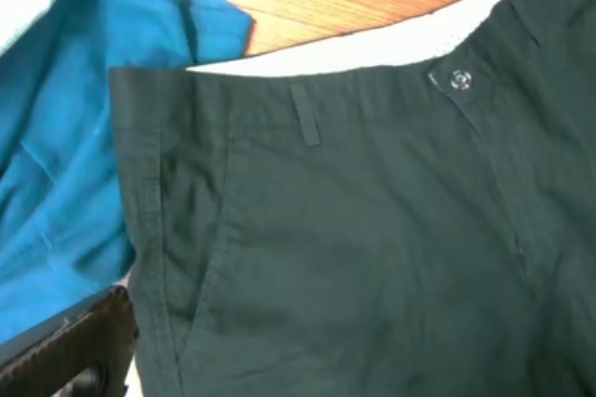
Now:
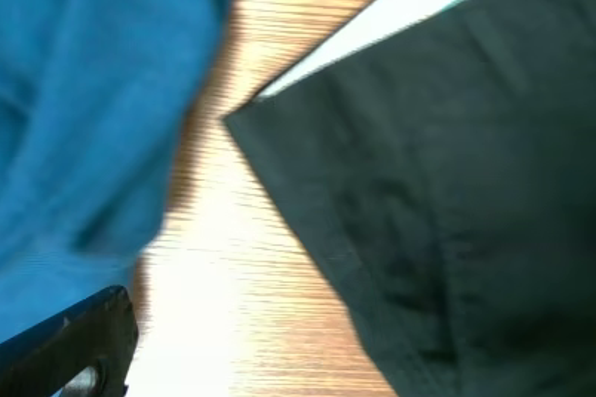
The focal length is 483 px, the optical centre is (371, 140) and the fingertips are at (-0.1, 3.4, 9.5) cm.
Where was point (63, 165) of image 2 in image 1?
[74, 212]
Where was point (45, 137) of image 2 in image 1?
[63, 194]
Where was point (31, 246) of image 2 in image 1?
[43, 263]
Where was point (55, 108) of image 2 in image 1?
[75, 176]
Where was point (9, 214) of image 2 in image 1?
[23, 243]
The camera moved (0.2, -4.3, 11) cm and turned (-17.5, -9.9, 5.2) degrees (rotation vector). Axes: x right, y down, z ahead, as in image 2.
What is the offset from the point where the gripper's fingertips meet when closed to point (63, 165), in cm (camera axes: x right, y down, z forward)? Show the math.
Match in image 1: (74, 212)
Lens distortion: small
With the camera's turn undone = (74, 212) rotated by (17.5, 9.9, -5.2) degrees = (181, 84)
Shift in x = 181 − 63 = 118 px
Pixels from centre = 181 − 371 = -190 px
Depth = (focal length × move right − pixels from centre × move ahead) ÷ shift = (483 × 0.2 − (-190) × 11) ÷ 118 = (96.6 − (-2090)) ÷ 118 = 2186.6 ÷ 118 = 18.5 cm
Right of the camera = (x − centre x) × depth ÷ focal length = (63 − 371) × 18.5 ÷ 483 = -11.8 cm
Down from the camera = (y − centre y) × depth ÷ focal length = (165 − 140) × 18.5 ÷ 483 = 1.0 cm
From the fingertips = (right, down, depth) − fingertips = (-11.8, 1.0, 18.5) − (-0.1, 3.4, 9.5) = (-11.7, -2.4, 9.0) cm
Would closing now pinch that exact spot? no
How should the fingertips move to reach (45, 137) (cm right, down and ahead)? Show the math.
Match in image 1: (63, 194)
Lens distortion: small
With the camera's turn undone = (63, 194) rotated by (17.5, 9.9, -5.2) degrees = (168, 69)
Shift in x = 168 − 45 = 123 px
Pixels from centre = 168 − 371 = -203 px
Depth = (focal length × move right − pixels from centre × move ahead) ÷ shift = (483 × 0.2 − (-203) × 11) ÷ 123 = (96.6 − (-2233)) ÷ 123 = 2329.6 ÷ 123 = 18.9 cm
Right of the camera = (x − centre x) × depth ÷ focal length = (45 − 371) × 18.9 ÷ 483 = -12.8 cm
Down from the camera = (y − centre y) × depth ÷ focal length = (137 − 140) × 18.9 ÷ 483 = -0.1 cm
From the fingertips = (right, down, depth) − fingertips = (-12.8, -0.1, 18.9) − (-0.1, 3.4, 9.5) = (-12.7, -3.5, 9.4) cm
Would closing now pinch that exact spot? no
